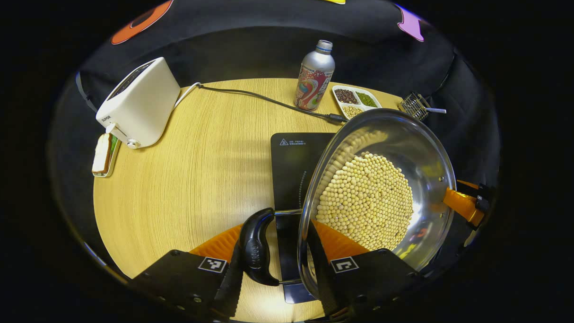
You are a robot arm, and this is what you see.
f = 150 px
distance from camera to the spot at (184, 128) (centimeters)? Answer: About 26.8 cm.
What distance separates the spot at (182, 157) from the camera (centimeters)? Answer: About 24.3 cm.
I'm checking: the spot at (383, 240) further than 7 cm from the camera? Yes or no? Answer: Yes.
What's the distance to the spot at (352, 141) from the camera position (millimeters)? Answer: About 156 mm.
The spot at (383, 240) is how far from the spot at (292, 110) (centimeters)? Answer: About 32.5 cm.
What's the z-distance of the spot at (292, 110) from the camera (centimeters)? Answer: About 31.8 cm.
